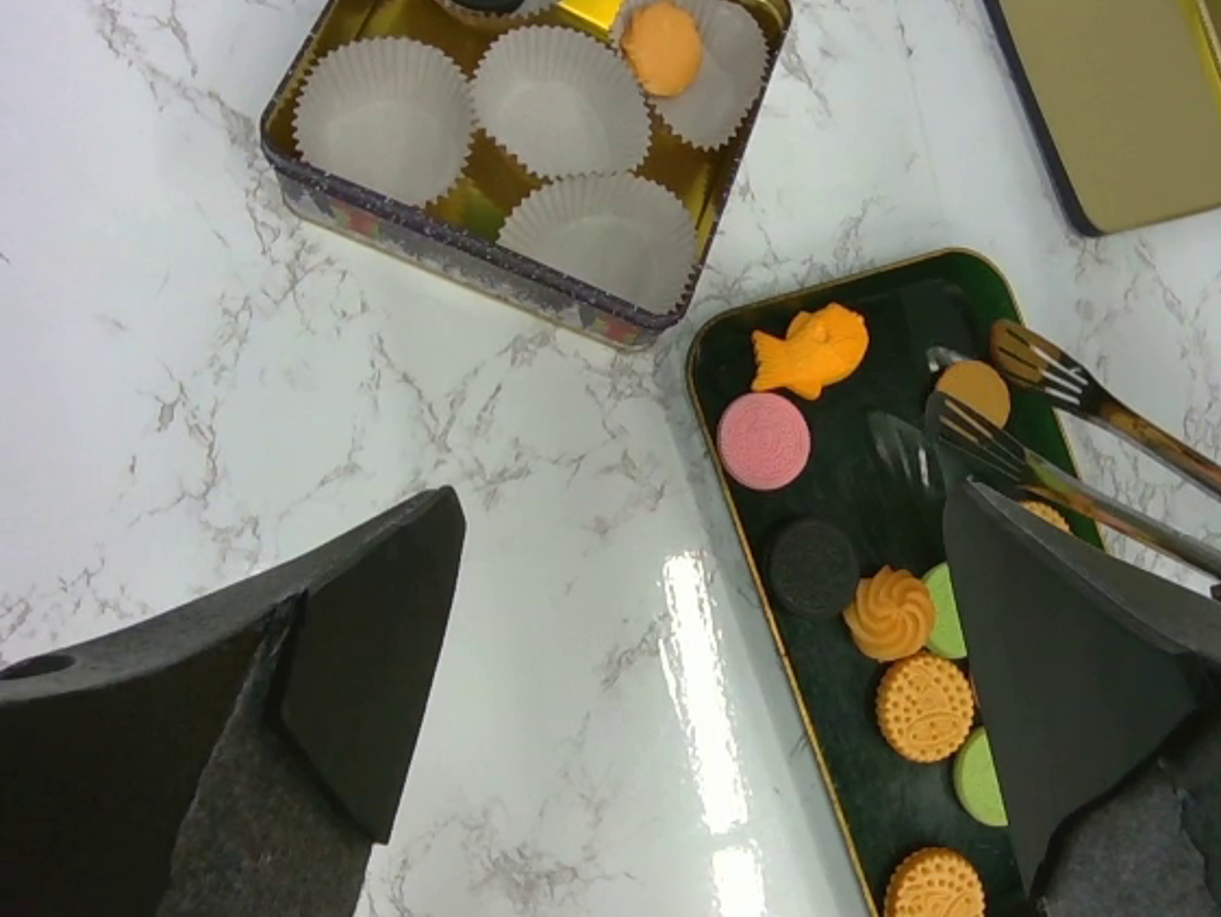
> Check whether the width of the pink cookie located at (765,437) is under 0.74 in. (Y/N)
N.
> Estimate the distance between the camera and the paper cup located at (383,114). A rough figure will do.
Approximately 13 in.
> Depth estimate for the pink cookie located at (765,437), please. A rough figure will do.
Approximately 15 in.
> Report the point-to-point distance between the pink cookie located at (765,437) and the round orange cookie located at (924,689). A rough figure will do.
Approximately 5 in.
